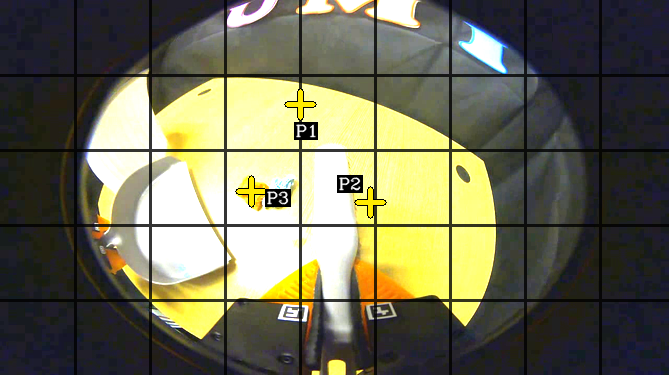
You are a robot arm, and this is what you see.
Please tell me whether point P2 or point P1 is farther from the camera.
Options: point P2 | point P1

point P1

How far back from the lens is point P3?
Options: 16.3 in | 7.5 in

7.5 in

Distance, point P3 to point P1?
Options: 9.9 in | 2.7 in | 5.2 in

9.9 in

